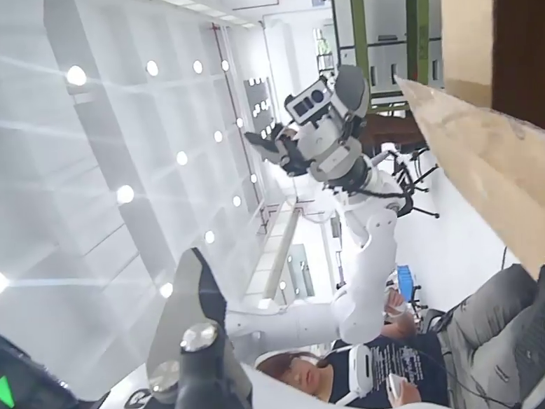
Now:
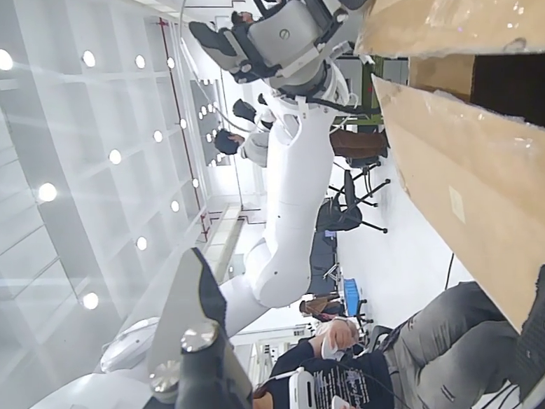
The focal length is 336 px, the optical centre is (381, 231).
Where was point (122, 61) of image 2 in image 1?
[182, 69]
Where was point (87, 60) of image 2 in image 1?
[151, 70]
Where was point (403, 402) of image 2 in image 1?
[457, 381]
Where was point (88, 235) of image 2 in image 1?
[163, 231]
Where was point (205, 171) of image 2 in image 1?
[262, 167]
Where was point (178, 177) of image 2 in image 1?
[238, 174]
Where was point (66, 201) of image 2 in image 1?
[142, 201]
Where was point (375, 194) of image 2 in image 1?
[425, 179]
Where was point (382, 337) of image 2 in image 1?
[435, 319]
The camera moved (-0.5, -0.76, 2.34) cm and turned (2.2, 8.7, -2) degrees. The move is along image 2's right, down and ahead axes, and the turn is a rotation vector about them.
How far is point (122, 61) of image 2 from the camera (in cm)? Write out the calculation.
In image 1: (182, 69)
Lens distortion: too large to triangulate
Estimated depth ≈ 676.9 cm
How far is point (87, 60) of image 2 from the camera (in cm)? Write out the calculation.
In image 1: (151, 70)
Lens distortion: too large to triangulate
Estimated depth ≈ 594.9 cm
